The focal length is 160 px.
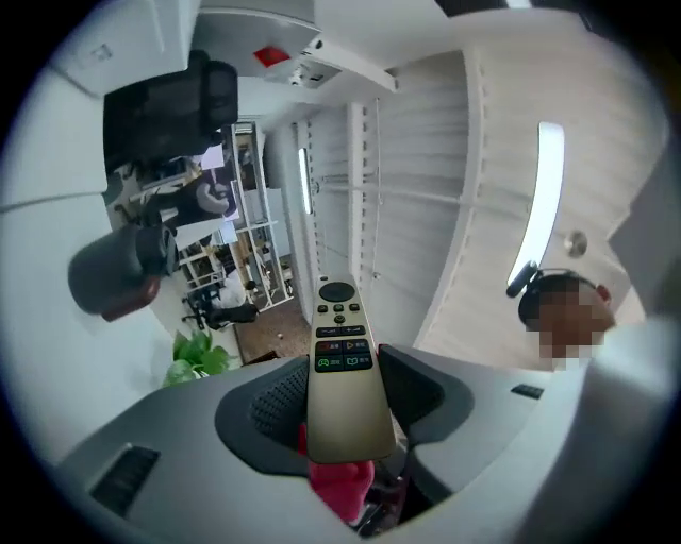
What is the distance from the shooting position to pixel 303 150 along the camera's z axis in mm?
2255

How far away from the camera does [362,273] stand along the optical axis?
2.959 m

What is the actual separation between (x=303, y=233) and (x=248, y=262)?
156.2 cm

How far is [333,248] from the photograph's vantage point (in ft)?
11.234

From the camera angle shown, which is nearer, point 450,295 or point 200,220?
point 200,220

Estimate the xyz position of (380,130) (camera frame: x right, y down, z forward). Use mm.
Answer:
(486, -1796, 1652)

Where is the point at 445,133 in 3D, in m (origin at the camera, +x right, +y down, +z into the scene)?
(1.039, -1.381, 1.161)

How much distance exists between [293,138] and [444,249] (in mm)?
3623

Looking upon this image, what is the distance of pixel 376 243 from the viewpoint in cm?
245.5

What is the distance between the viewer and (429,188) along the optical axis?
1.551 meters

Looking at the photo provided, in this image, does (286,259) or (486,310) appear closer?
(486,310)

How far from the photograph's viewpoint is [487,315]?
1.350m

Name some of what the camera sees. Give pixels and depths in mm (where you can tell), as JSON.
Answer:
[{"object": "cloth", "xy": [341, 482]}, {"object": "remote control", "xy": [343, 371], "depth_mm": 95}]

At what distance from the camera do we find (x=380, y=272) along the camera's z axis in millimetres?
2595

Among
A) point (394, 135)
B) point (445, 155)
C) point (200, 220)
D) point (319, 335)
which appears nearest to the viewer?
point (319, 335)

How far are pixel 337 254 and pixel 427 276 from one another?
1923 millimetres

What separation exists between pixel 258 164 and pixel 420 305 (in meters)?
3.601

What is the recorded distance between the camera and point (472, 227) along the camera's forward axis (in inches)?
50.40
